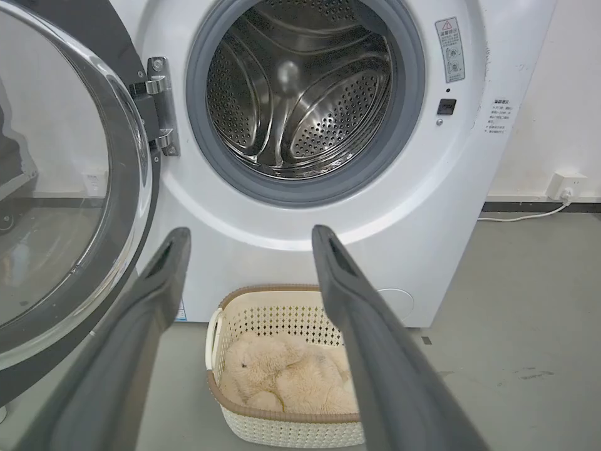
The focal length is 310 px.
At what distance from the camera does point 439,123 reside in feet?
1.540

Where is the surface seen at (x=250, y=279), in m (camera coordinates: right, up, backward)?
(-0.098, -0.105, -0.585)

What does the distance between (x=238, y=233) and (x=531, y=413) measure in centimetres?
61.6

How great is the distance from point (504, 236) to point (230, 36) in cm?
104.2

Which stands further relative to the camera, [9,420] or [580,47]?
[580,47]

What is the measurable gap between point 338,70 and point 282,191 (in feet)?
0.672

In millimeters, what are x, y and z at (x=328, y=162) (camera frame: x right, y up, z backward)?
(45, 103, -513)

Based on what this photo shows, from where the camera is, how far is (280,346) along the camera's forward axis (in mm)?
493

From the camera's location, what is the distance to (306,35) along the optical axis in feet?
1.418

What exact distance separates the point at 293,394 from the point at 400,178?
37.8 centimetres

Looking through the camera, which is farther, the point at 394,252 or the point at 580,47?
the point at 580,47

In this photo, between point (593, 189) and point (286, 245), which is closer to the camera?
point (286, 245)

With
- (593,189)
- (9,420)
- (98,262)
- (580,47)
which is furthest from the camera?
(593,189)

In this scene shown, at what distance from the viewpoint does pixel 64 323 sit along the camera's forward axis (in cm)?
25.7

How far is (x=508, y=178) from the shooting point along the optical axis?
112.4cm

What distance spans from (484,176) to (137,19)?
0.539 metres

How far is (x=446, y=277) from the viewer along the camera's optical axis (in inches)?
24.11

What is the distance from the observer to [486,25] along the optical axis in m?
0.388

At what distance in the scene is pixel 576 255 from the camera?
994mm

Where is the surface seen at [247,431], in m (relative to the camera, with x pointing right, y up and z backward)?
(-0.078, -0.304, -0.444)

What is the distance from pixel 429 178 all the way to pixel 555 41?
0.780m

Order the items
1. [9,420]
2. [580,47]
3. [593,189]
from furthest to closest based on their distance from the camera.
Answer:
1. [593,189]
2. [580,47]
3. [9,420]

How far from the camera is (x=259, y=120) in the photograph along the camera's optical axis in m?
0.490
